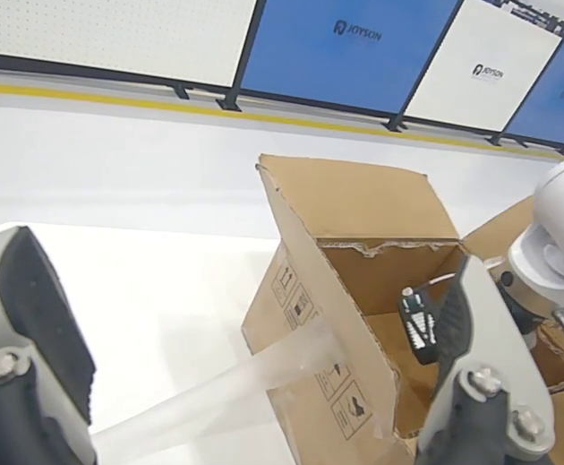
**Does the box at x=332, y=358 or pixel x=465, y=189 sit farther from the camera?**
pixel x=465, y=189

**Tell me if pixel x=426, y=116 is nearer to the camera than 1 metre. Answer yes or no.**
no

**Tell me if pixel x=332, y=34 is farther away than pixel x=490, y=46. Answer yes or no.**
no

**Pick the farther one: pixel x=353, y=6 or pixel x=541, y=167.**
pixel x=541, y=167

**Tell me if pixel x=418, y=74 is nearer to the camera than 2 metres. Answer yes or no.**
no

